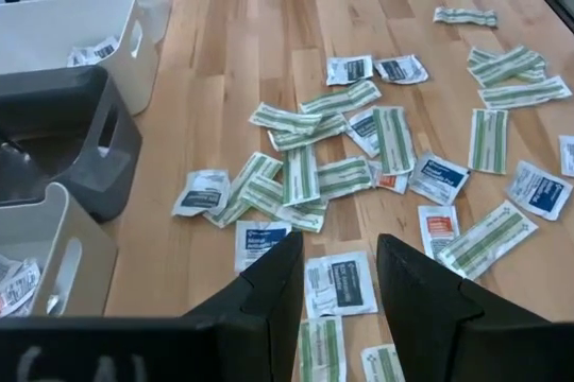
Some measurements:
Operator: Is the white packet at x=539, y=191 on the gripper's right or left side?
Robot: The white packet at x=539, y=191? right.
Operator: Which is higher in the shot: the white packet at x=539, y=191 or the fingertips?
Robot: The white packet at x=539, y=191 is higher in the shot.
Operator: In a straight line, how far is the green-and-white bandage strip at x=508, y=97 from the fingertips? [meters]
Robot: The green-and-white bandage strip at x=508, y=97 is 0.361 m away.
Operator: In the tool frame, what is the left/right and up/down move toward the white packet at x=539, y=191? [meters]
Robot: You'd move 0.194 m right and 0.049 m down.
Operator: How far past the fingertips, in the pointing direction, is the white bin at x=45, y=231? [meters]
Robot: About 0.184 m along the axis.
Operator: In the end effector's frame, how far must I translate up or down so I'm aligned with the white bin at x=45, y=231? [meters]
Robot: Go 0.084 m down.
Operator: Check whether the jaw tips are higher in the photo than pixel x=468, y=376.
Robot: Yes.
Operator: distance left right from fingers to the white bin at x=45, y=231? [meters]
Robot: 0.259 m left.
